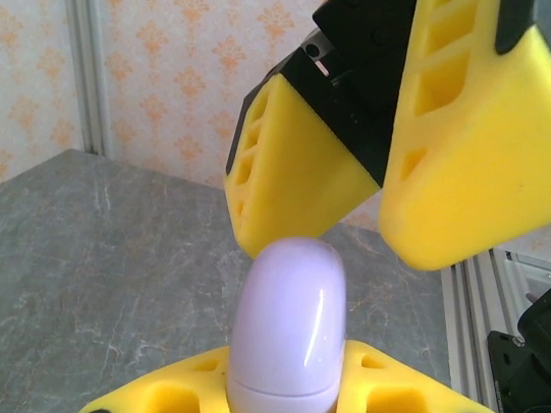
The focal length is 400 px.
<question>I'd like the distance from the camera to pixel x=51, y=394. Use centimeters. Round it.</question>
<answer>~37 centimeters.</answer>
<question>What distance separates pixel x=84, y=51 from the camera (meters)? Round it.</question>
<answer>~0.71 meters.</answer>
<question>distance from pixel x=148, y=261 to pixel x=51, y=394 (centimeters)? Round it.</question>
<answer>~20 centimeters.</answer>
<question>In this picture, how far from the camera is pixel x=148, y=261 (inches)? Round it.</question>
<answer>~21 inches.</answer>
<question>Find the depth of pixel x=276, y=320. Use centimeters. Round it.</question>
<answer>~6 centimeters.</answer>
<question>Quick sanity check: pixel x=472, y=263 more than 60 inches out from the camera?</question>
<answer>Nope.</answer>
